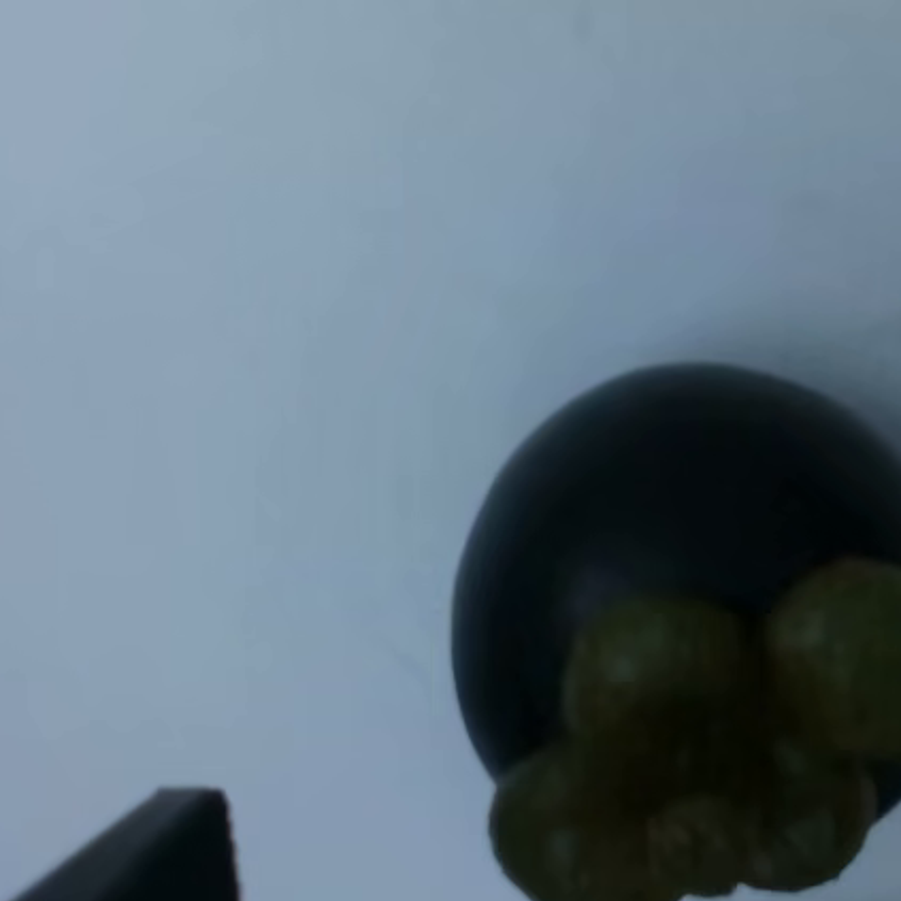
[request] How far does the TCP still need to travel forward to reach the level of the green fruit at <863, 659>? (in centimeters)
[reply] About 1.2 centimeters
[request] Verify: TCP axis passes within 1 centimeter of the green fruit at <863, 659>. Return a boolean.
[reply] False
